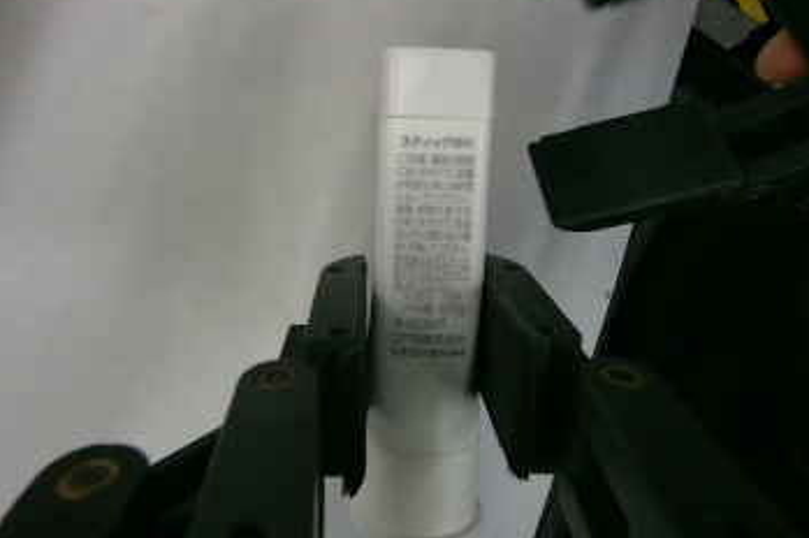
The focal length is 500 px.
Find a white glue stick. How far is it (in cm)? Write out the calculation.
Position in the image: (416, 497)
Edge pixels: (374, 292), (481, 296)
Apparent size = sqrt((481 - 374)**2 + (296 - 292)**2) = 107 px
Actual size ~ 1.7 cm
Distance = focal length * actual size / apparent size = 500 * 1.7 / 107 = 7.9 cm
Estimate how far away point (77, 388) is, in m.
0.149
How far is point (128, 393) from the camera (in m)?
0.153
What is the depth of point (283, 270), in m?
0.164
